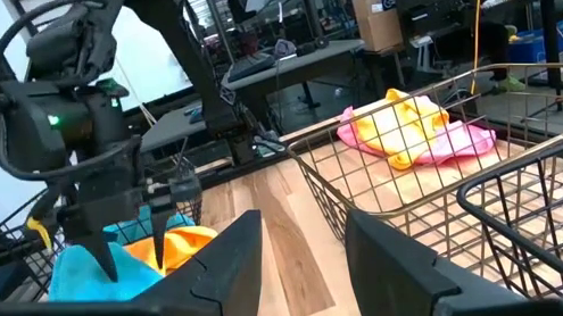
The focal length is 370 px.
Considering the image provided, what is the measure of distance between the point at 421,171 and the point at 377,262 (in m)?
0.49

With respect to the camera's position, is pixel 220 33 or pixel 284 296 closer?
pixel 284 296

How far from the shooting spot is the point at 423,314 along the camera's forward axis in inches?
2.47

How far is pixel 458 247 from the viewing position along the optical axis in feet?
1.13

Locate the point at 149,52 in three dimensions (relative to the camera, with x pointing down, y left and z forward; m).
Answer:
(-0.982, 1.233, 3.444)

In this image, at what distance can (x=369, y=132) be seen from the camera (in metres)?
0.66

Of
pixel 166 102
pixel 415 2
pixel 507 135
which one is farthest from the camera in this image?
pixel 166 102

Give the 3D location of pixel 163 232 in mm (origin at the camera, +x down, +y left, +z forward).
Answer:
(84, 133, 415)

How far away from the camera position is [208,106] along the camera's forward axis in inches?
27.28

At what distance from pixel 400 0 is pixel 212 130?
2.13 metres

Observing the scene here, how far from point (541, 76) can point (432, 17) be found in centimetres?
166.9

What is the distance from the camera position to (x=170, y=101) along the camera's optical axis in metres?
3.62

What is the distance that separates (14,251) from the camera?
751 millimetres

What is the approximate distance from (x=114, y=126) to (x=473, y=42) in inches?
110.18

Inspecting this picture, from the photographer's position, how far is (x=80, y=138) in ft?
1.14

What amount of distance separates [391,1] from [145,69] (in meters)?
2.27

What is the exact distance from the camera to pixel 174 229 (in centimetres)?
51.6

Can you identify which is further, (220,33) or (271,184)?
(220,33)

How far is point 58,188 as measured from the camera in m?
0.37

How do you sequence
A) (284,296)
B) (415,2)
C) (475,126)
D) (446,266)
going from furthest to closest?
(415,2) → (475,126) → (284,296) → (446,266)

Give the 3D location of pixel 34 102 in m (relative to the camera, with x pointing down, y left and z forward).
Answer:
(-0.046, 0.206, 0.305)

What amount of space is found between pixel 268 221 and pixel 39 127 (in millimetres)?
327

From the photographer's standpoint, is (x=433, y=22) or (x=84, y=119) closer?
(x=84, y=119)
